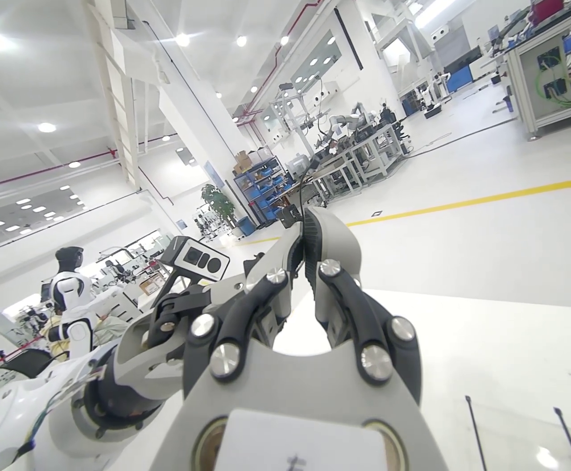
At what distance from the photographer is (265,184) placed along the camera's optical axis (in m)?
4.919

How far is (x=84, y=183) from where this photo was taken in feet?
18.213

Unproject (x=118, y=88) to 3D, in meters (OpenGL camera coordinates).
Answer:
(-3.825, 2.740, -4.129)

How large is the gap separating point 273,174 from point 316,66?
366.8cm

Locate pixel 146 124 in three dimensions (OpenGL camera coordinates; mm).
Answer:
(-4157, 2571, -5312)

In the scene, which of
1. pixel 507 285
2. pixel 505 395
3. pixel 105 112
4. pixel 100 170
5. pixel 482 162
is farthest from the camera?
pixel 100 170

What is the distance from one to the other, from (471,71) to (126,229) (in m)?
9.927

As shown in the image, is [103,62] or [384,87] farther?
[384,87]

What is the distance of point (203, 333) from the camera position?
0.208ft

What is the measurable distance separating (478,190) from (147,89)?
6.208 m

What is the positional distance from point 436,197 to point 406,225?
0.494 meters

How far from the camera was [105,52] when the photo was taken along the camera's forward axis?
3.710 metres

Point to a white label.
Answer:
(303,440)

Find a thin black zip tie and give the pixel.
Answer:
(301, 195)

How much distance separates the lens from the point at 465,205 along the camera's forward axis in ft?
5.682

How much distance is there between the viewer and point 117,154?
6105 millimetres

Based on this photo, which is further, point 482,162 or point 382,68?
point 382,68

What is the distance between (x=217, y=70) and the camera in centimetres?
513.7

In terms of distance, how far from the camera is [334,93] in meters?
5.768
